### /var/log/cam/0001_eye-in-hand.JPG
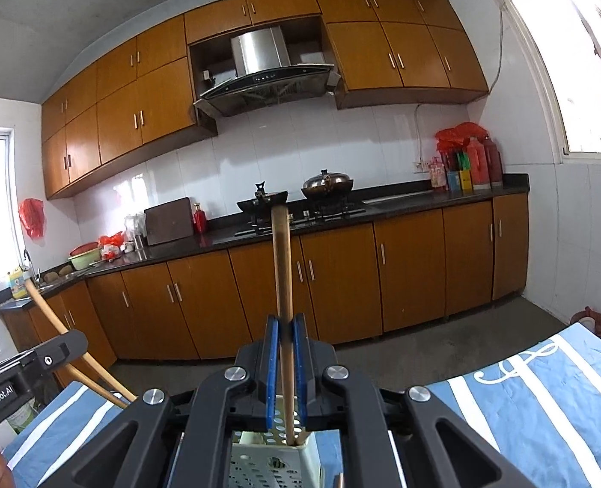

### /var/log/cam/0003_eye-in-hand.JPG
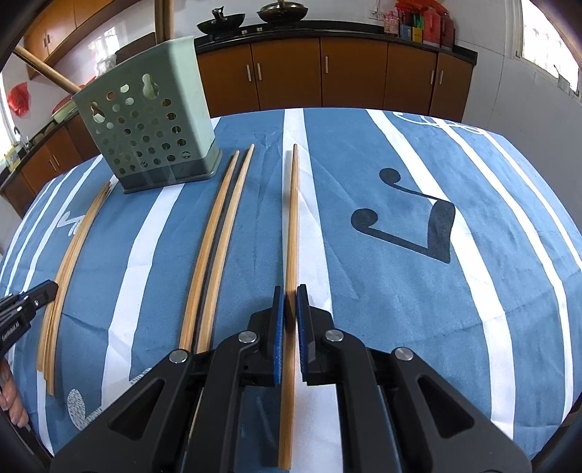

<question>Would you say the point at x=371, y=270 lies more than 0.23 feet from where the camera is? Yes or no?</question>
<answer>Yes.</answer>
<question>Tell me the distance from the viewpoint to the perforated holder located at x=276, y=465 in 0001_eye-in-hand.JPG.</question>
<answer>0.6 feet.</answer>
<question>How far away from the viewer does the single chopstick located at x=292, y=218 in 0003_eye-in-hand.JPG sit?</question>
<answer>0.5 feet.</answer>
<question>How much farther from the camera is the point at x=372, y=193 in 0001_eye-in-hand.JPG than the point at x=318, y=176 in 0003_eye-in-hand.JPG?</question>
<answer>5.3 feet.</answer>
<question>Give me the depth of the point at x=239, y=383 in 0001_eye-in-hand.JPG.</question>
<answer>0.2 feet.</answer>
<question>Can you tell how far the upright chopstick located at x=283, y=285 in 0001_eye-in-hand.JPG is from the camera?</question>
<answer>0.4 feet.</answer>
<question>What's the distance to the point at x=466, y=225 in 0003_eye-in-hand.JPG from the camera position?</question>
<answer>0.5 feet.</answer>
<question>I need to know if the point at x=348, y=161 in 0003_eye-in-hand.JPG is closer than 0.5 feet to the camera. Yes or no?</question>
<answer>No.</answer>
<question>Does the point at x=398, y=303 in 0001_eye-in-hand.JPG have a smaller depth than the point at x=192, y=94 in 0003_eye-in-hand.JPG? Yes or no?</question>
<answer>No.</answer>
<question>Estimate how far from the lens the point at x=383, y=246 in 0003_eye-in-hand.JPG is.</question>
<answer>0.5 feet.</answer>
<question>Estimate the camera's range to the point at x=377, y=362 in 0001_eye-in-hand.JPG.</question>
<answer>4.2 feet.</answer>
